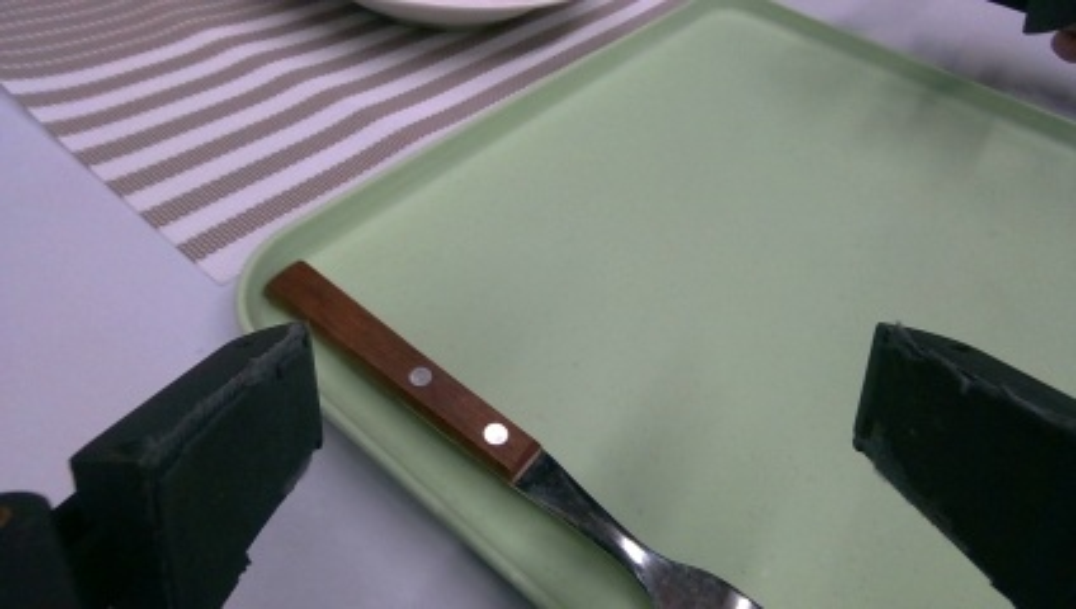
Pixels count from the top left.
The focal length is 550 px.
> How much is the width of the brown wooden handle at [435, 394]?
About 0.013 meters, judging by the image.
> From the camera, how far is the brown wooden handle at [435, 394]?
Roughly 0.156 meters from the viewpoint.
